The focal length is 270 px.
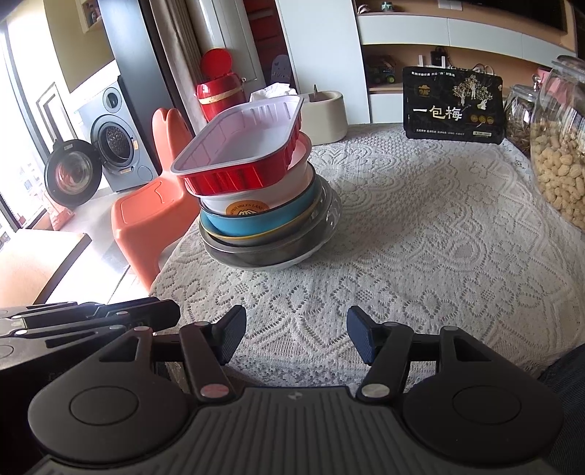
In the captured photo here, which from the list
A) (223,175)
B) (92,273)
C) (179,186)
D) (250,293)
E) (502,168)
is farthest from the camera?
(92,273)

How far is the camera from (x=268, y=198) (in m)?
0.259

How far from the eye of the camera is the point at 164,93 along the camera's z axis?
1268mm

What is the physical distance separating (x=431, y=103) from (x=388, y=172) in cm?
21.7

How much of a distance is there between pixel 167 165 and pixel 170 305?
88.2cm

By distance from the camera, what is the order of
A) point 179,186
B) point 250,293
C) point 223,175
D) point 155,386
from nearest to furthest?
point 155,386
point 223,175
point 250,293
point 179,186

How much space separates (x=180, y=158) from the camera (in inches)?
9.39

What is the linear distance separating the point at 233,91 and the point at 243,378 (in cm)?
142.9

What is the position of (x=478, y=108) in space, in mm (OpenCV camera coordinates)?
(395, -299, 434)

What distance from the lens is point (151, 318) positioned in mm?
147

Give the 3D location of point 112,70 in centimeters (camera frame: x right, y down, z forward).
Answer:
(-117.1, -112.8, 116.6)

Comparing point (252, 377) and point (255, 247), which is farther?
point (255, 247)

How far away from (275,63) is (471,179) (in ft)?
5.746

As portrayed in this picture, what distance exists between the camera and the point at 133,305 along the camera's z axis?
0.478ft

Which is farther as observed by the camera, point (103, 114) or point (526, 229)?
point (103, 114)

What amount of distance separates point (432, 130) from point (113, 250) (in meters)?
1.587

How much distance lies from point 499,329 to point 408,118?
1.546ft

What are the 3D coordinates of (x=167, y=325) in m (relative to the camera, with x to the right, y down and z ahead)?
(-0.083, 0.051, 0.157)

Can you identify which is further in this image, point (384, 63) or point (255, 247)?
point (384, 63)

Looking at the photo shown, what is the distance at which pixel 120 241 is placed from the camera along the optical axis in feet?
2.278

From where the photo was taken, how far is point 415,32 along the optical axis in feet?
3.712

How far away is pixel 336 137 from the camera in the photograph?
56.1cm

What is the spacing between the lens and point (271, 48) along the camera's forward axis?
5.078ft
